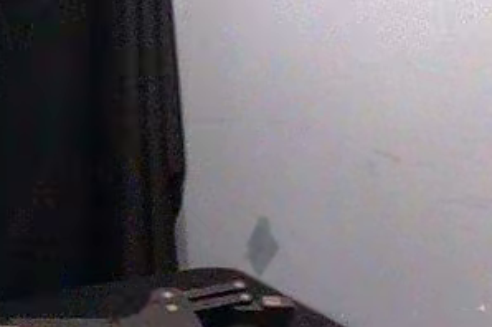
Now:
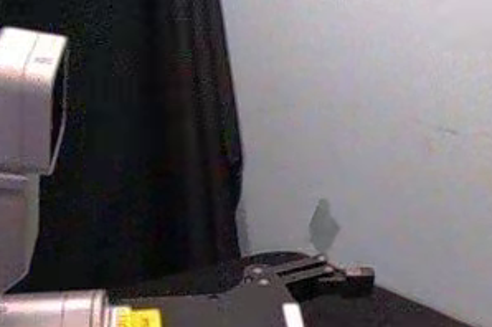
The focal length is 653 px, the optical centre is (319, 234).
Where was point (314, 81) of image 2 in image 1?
[261, 96]
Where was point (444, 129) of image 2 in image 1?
[388, 155]
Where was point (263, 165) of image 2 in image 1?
[205, 178]
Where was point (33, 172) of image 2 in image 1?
out of view
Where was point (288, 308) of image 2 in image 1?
out of view
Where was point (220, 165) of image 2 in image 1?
[161, 175]
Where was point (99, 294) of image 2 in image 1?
out of view
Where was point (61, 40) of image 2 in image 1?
out of view
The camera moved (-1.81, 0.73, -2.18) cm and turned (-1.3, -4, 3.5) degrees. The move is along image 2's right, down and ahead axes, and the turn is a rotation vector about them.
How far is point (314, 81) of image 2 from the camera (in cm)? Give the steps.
In image 1: (261, 96)
Lens distortion: small
With the camera's turn undone = (261, 96) rotated by (1.3, 4, -3.5) degrees = (298, 83)
Shift in x = 298 - 314 = -16 px
Pixels from centre = 298 - 319 = -21 px
Depth = (focal length * move right - pixels from centre * move ahead) / shift = (653 * (-1.81) - (-21) * (-2.18)) / (-16) = (-1181.93 - 45.78) / (-16) = -1227.71 / (-16) = 76.7 cm
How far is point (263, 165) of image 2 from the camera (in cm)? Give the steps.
In image 1: (205, 178)
Lens distortion: small
With the camera's turn undone = (205, 178) rotated by (1.3, 4, -3.5) degrees = (248, 169)
Shift in x = 248 - 263 = -15 px
Pixels from centre = 248 - 319 = -71 px
Depth = (focal length * move right - pixels from centre * move ahead) / shift = (653 * (-1.81) - (-71) * (-2.18)) / (-15) = (-1181.93 - 154.78) / (-15) = -1336.71 / (-15) = 89.1 cm
